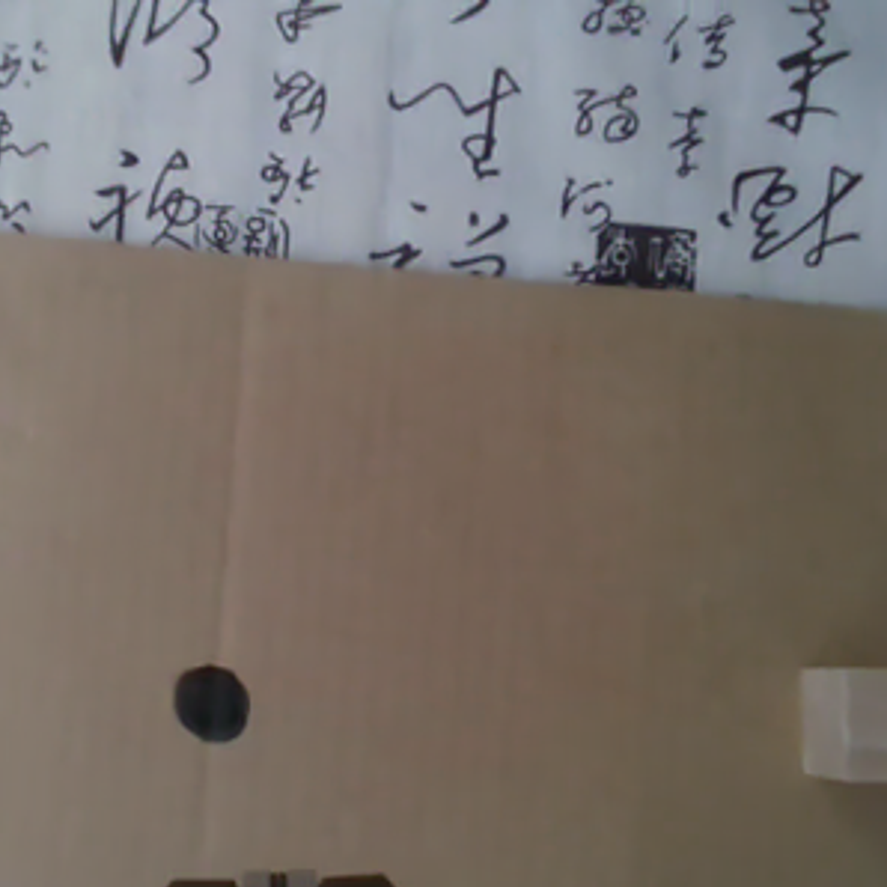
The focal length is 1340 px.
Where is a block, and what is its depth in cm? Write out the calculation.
Position in the image: (879, 712)
Edges: (881, 671), (881, 781)
Apparent size = 781 - 671 = 110 px
True size ≈ 2.9 cm
Depth = focal length × true size / apparent size = 1340 × 2.9 / 110 = 35.3 cm
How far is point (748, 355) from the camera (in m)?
0.40
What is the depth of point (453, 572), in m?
0.38
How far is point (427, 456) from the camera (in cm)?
38.8
